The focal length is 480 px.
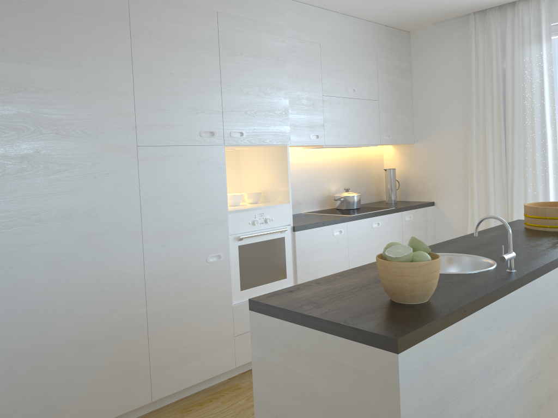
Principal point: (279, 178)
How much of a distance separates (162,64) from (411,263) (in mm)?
1942

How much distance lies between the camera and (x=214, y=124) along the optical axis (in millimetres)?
3046

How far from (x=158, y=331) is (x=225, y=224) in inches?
29.6

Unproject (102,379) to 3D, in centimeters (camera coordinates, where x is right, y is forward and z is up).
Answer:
(-93, 254, -106)

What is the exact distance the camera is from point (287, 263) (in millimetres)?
3499

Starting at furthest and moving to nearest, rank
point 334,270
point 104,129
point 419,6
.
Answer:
point 419,6 → point 334,270 → point 104,129

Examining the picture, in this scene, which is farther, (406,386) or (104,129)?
(104,129)

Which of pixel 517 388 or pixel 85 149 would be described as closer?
pixel 517 388

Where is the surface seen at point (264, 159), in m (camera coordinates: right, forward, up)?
(-0.11, 3.70, 0.14)

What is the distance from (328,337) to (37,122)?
1766mm

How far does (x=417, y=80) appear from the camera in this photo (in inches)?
195

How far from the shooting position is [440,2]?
4075mm

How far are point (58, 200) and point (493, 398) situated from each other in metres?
2.07

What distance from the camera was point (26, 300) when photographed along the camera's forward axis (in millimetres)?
2292

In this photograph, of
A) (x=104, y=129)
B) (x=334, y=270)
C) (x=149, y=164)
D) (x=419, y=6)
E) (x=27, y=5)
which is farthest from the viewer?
(x=419, y=6)

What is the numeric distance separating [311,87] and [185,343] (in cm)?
220

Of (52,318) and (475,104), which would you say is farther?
(475,104)

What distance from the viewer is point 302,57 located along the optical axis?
3.89m

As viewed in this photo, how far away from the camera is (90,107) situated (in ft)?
8.23

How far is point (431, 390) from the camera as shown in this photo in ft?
4.41

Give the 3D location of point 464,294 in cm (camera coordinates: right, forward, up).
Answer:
(61, 160, -38)

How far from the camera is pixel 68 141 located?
2.43 m

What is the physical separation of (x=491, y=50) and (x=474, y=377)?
3554 millimetres
